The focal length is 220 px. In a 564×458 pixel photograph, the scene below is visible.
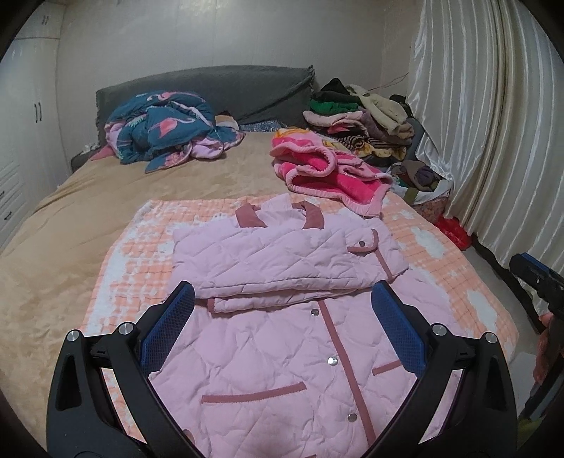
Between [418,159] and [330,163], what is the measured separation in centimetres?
136.2

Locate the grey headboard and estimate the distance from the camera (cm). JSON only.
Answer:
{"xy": [212, 84], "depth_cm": 159.7}

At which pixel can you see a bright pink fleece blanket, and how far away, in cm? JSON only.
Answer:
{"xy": [328, 172], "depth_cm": 75.6}

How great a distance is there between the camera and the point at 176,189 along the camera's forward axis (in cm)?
78.6

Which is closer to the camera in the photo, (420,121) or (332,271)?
(332,271)

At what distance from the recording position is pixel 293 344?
298mm

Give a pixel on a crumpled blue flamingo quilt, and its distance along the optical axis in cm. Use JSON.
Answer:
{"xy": [166, 126], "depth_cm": 97.6}

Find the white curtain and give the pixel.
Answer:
(493, 123)

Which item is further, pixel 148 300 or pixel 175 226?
pixel 175 226

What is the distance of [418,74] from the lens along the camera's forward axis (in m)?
1.323

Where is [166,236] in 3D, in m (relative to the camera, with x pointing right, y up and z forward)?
(-0.317, -0.033, 0.536)

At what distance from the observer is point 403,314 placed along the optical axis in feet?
0.259

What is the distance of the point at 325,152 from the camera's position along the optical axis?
2.513 ft

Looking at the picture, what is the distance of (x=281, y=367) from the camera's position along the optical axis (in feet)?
0.861

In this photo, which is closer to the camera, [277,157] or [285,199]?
[285,199]

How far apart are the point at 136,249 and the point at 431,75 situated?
90.27 inches

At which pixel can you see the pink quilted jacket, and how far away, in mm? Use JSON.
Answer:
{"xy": [282, 352], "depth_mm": 285}

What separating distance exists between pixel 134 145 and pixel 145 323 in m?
1.478

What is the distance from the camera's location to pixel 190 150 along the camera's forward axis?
3.396ft

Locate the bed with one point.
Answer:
(87, 197)

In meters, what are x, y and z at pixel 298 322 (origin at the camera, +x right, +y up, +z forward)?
(0.028, -0.163, 0.335)

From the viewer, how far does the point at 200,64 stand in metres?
1.588

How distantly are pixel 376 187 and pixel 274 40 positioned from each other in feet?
6.321
